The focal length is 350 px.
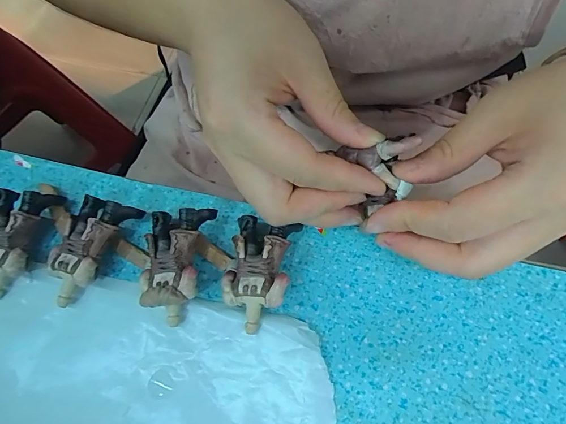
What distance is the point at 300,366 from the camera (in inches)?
6.79

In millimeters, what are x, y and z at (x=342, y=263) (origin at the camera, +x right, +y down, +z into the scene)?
(34, 29, 195)

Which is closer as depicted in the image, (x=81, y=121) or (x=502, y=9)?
(x=502, y=9)

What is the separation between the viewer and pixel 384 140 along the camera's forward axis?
165mm

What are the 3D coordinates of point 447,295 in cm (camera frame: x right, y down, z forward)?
(8.8, 4.5, 18.0)

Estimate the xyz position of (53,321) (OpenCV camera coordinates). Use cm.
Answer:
(-12.2, 5.9, 20.0)

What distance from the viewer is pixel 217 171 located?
0.359 metres

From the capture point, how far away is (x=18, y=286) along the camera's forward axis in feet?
0.688

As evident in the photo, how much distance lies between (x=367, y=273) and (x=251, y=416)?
0.091 m

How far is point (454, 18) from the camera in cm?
16.8

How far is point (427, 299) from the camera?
18.0 cm

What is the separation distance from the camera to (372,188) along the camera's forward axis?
16.7cm

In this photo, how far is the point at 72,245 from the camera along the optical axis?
19.5cm

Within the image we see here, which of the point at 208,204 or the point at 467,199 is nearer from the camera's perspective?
the point at 467,199

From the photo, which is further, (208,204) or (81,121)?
(81,121)

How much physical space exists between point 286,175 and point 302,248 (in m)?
0.059

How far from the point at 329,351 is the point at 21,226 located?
0.178 m

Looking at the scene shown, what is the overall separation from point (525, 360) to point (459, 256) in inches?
2.58

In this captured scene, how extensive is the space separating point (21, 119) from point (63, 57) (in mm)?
240

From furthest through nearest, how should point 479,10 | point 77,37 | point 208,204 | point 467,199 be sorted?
1. point 77,37
2. point 208,204
3. point 479,10
4. point 467,199

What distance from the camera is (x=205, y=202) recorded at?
0.220m

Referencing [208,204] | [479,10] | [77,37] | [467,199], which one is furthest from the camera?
[77,37]

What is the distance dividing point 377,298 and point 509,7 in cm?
16.2
